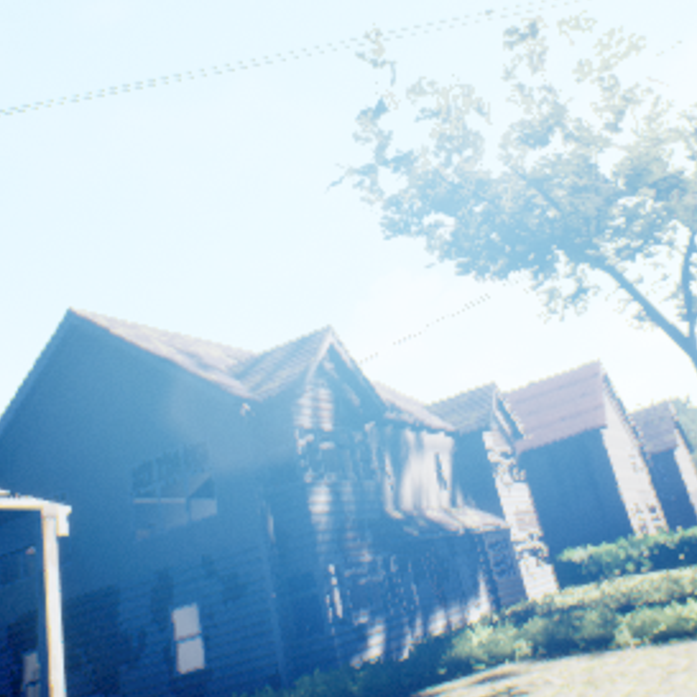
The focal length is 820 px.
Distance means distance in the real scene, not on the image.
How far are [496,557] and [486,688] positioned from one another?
724 inches

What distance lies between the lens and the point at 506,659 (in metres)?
19.8

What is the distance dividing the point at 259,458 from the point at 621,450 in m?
32.7

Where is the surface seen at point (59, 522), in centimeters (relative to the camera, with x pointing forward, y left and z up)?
(1185, 376, -213)

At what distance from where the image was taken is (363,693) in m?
20.2

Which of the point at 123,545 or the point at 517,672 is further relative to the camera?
the point at 123,545

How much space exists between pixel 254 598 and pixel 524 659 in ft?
21.6

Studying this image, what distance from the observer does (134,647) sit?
23.3 meters

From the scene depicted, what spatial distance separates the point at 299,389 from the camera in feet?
72.5

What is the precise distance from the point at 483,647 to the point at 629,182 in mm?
13207

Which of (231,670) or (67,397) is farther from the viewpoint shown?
(67,397)

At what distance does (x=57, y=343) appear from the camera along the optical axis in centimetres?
2578

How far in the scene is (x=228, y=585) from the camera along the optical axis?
22208mm

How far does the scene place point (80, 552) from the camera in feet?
81.0

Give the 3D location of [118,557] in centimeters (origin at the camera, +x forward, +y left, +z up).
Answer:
(2402, 603, -526)

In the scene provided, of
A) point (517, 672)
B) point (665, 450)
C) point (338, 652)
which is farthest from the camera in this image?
point (665, 450)

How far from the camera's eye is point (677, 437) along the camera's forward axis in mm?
76709

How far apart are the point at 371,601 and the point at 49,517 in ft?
45.8

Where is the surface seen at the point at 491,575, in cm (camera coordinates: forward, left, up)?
(3452, -582, -856)

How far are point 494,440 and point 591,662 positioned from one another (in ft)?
63.1

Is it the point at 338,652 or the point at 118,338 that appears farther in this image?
the point at 118,338

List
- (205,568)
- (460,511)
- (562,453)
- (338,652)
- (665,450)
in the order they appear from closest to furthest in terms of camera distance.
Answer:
(338,652)
(205,568)
(460,511)
(562,453)
(665,450)

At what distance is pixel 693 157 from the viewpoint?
105 ft
